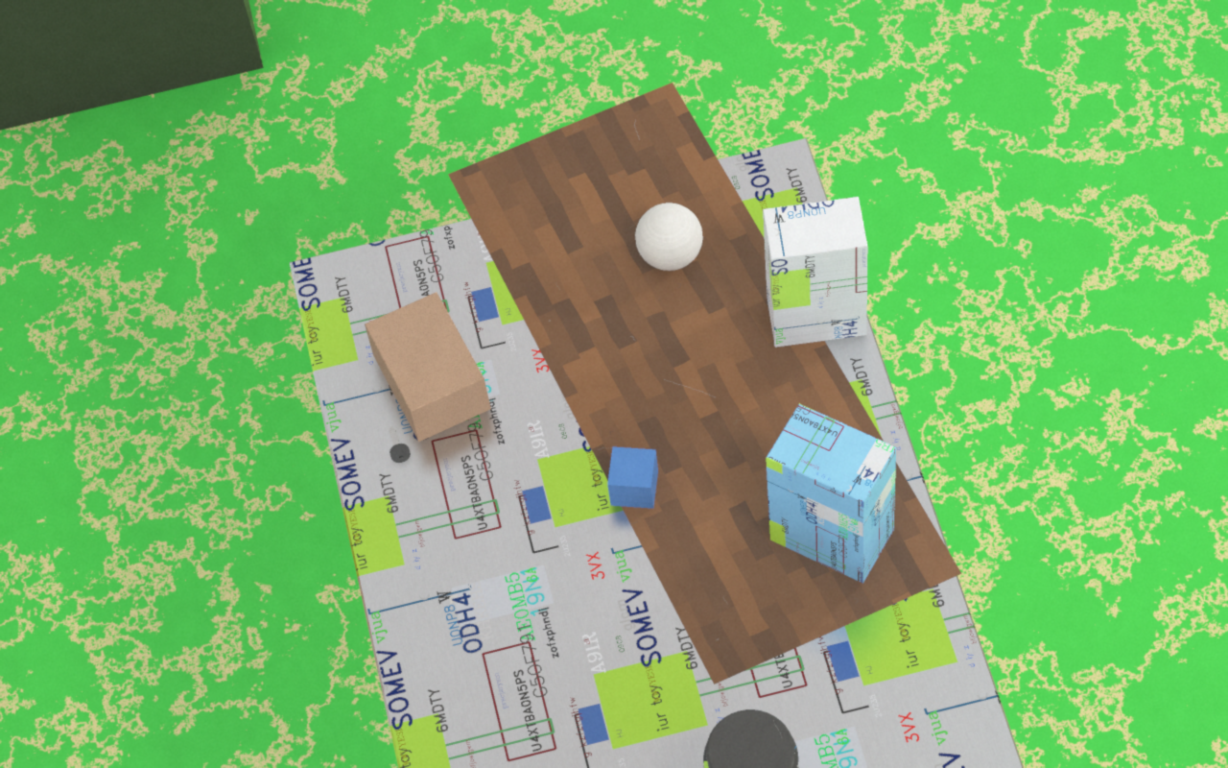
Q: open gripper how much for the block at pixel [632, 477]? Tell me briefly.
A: The block at pixel [632, 477] measures 0.05 metres across.
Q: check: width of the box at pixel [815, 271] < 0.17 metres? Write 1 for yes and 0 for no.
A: 1
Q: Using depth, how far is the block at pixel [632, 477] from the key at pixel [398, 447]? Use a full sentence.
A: The distance of the block at pixel [632, 477] from the key at pixel [398, 447] is about 0.24 metres.
